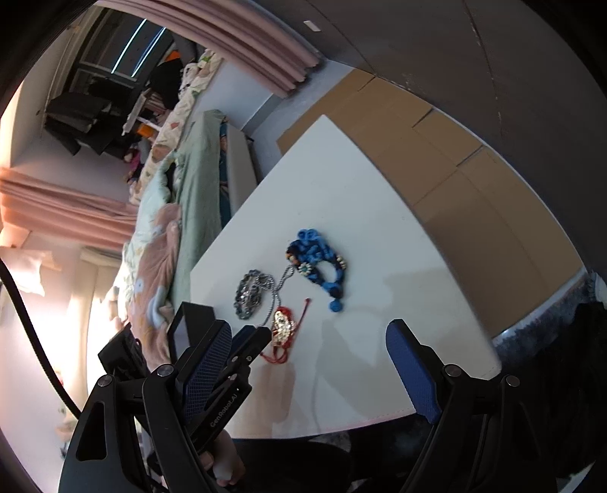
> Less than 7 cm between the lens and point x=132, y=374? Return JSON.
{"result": false}
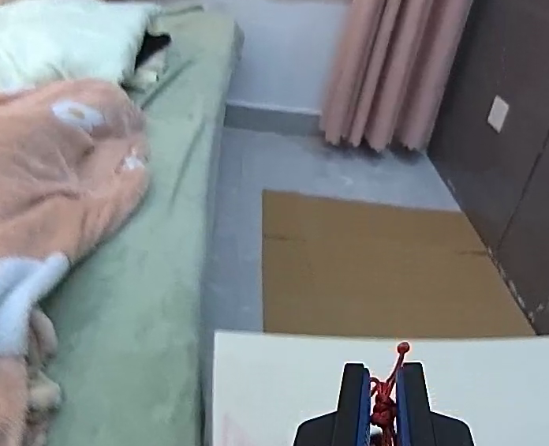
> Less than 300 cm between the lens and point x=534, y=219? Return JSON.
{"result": true}
